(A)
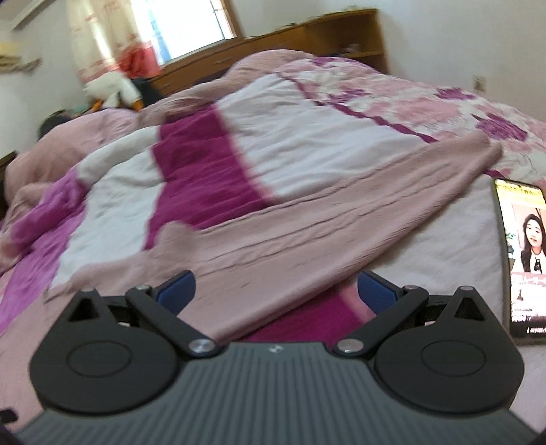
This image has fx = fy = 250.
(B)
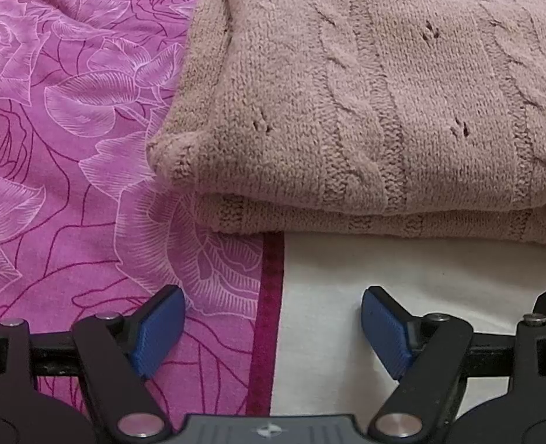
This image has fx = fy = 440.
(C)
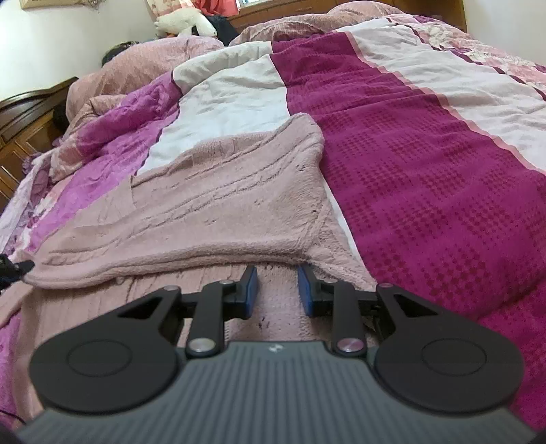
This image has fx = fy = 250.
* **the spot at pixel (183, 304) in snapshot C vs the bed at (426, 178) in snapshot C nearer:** spot at pixel (183, 304) in snapshot C
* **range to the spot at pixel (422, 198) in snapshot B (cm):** 15
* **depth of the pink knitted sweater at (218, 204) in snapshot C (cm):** 23
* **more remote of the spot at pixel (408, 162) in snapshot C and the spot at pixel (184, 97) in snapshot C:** spot at pixel (184, 97) in snapshot C
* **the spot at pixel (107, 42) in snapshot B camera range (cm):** 23
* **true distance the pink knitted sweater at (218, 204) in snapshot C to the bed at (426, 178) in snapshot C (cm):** 18
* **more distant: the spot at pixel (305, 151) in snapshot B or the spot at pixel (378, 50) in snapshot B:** spot at pixel (378, 50) in snapshot B
